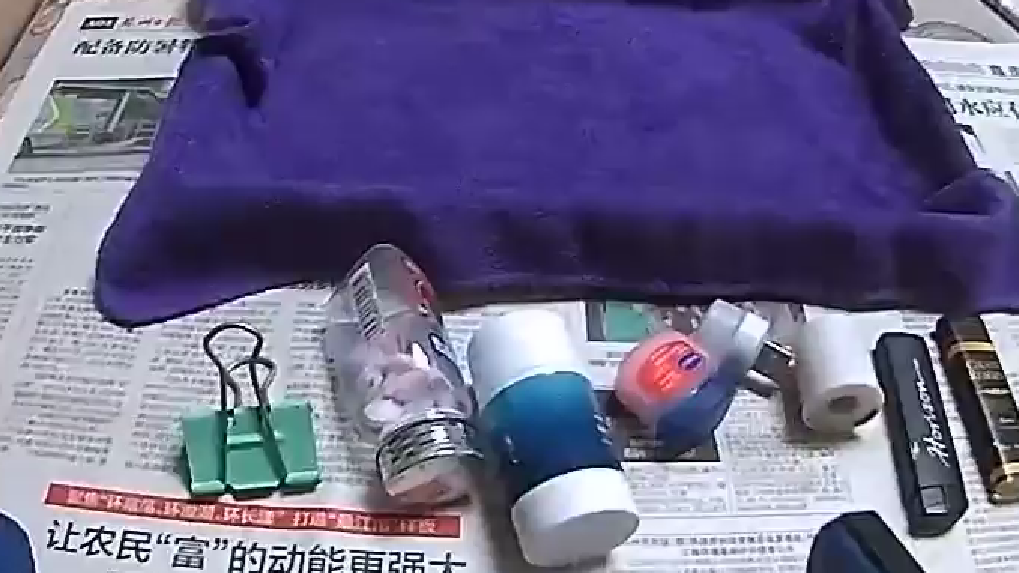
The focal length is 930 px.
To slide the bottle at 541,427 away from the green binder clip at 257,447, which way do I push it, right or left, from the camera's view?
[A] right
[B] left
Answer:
[A]
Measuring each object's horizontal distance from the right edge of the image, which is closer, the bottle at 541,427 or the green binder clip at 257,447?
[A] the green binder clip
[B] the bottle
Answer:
[B]
